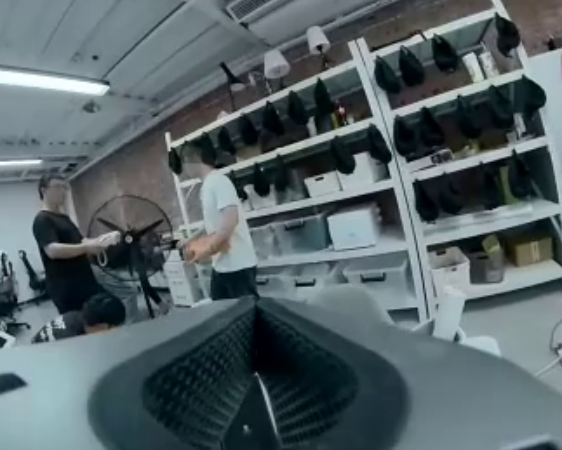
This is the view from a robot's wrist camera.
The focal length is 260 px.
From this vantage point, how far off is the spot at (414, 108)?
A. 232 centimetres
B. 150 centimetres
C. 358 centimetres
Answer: B
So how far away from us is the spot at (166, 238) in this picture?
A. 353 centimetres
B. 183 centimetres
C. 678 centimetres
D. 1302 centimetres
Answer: A
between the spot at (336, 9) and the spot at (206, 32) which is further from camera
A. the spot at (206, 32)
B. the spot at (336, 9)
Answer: A
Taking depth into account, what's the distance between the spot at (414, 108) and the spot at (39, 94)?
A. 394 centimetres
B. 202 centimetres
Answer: A
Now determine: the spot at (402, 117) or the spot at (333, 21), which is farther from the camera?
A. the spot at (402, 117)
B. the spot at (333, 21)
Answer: B
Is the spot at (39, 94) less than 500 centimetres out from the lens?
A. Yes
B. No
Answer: A
